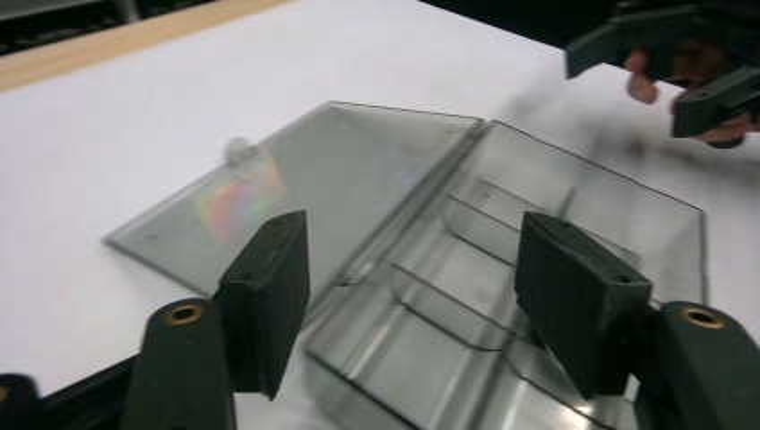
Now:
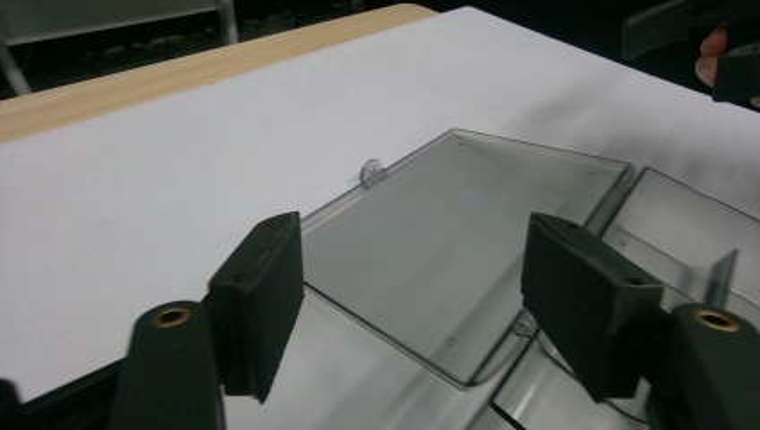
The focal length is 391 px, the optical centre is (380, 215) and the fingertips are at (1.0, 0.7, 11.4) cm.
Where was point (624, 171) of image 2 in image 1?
[474, 125]
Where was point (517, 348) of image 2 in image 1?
[337, 297]
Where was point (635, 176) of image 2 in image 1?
[481, 129]
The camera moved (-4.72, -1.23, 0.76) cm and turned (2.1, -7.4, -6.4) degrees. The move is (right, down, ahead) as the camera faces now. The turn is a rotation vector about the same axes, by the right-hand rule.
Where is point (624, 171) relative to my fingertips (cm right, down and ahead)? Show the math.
Match in image 1: (474, 125)
Lens distortion: small
Without the rotation = (474, 125) rotated by (-2.1, 7.4, 6.4) degrees = (538, 151)
Disparity in x = 538 − 624 = -86 px
Pixels from centre = 538 − 380 = 158 px
Depth = (focal length × move right − pixels from centre × move ahead) ÷ disparity = (391 × (-4.72) − 158 × 0.76) ÷ (-86) = (-1845.52 − 120.08) ÷ (-86) = -1965.6 ÷ (-86) = 22.9 cm
Right of the camera ≈ 14.5 cm
Down from the camera ≈ -2.6 cm
From the fingertips = (right, down, depth) − fingertips = (14.5, -2.6, 22.9) − (1.0, 0.7, 11.4) = (13.5, -3.3, 11.5) cm
If I closed now, would that point be between the fingertips? no
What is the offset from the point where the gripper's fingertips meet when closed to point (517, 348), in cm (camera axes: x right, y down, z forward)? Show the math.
Match in image 1: (337, 297)
Lens distortion: small
Without the rotation = (337, 297) rotated by (-2.1, 7.4, 6.4) degrees = (378, 309)
Disparity in x = 378 − 517 = -139 px
Pixels from centre = 378 − 380 = -2 px
Depth = (focal length × move right − pixels from centre × move ahead) ÷ disparity = (391 × (-4.72) − (-2) × 0.76) ÷ (-139) = (-1845.52 − (-1.52)) ÷ (-139) = -1844 ÷ (-139) = 13.3 cm
Right of the camera = (x − centre x) × depth ÷ focal length = (517 − 380) × 13.3 ÷ 391 = 4.7 cm
Down from the camera = (y − centre y) × depth ÷ focal length = (348 − 215) × 13.3 ÷ 391 = 4.5 cm
From the fingertips = (right, down, depth) − fingertips = (4.7, 4.5, 13.3) − (1.0, 0.7, 11.4) = (3.7, 3.8, 1.9) cm
If I closed now, would that point be between the fingertips? no
